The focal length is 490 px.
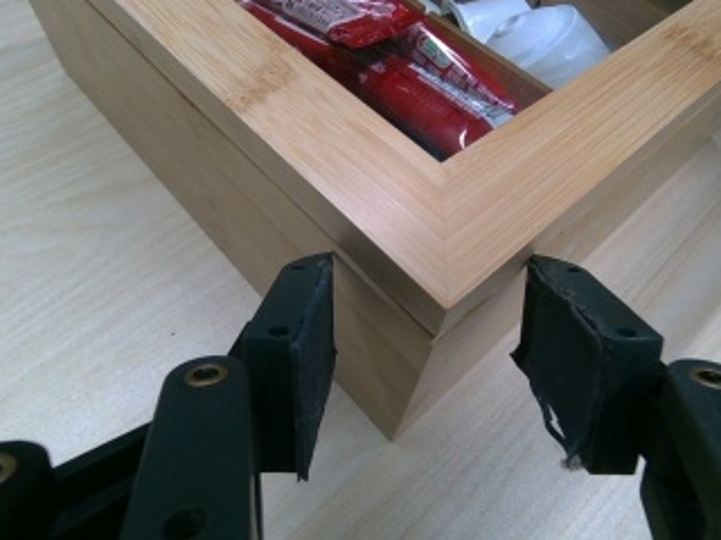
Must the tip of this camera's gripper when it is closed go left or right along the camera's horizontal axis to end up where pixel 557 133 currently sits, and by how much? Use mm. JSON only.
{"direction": "right", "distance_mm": 22}

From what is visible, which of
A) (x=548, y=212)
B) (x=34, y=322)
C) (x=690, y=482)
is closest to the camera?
(x=690, y=482)

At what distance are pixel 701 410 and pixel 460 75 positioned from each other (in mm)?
108

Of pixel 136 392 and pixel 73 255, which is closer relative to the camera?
pixel 136 392

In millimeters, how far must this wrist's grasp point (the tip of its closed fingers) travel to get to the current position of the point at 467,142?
41

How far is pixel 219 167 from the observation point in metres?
0.12

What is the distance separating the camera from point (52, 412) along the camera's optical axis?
15.3cm

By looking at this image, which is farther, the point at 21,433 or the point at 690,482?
the point at 21,433

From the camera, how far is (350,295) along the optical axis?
9.8 centimetres

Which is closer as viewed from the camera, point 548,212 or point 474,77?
point 548,212

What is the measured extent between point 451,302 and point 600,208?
0.06 m

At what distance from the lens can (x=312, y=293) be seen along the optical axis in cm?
8.3

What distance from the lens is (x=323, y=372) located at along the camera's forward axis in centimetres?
9.0

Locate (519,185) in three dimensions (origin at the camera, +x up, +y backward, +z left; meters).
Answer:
(0.015, -0.086, -0.029)

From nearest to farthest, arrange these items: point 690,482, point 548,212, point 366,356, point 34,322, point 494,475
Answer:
1. point 690,482
2. point 548,212
3. point 366,356
4. point 494,475
5. point 34,322

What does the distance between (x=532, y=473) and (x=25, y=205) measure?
0.21 m

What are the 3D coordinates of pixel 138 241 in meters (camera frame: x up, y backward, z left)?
(0.011, -0.189, 0.083)

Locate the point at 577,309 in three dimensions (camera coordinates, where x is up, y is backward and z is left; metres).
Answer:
(-0.006, -0.075, -0.035)

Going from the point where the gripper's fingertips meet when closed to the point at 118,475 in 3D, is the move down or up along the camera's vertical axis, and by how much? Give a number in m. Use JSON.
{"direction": "down", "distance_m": 0.019}

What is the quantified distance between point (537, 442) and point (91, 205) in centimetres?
18.6

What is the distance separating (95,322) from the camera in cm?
17.0

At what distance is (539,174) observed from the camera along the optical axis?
8.8cm

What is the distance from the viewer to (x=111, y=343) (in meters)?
0.17

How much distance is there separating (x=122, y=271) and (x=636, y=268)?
19.8 cm

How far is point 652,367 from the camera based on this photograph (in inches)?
2.66

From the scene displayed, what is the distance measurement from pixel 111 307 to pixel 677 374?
169 millimetres

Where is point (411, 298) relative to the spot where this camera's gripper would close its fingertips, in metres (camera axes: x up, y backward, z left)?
(0.003, 0.032, 0.008)
